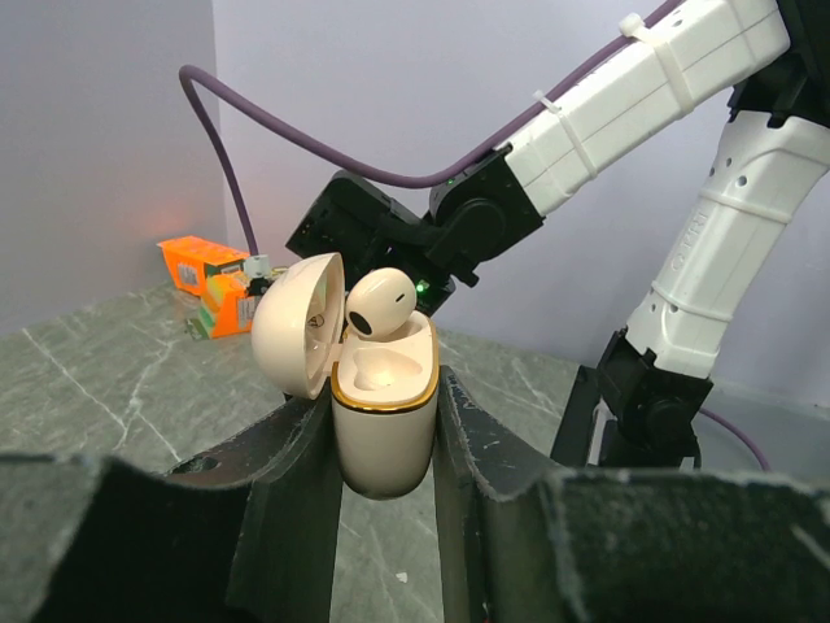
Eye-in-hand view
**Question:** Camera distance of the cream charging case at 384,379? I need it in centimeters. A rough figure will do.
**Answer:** 11 cm

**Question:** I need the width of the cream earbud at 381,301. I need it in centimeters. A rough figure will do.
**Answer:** 2 cm

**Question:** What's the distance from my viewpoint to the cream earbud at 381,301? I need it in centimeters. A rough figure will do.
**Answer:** 12 cm

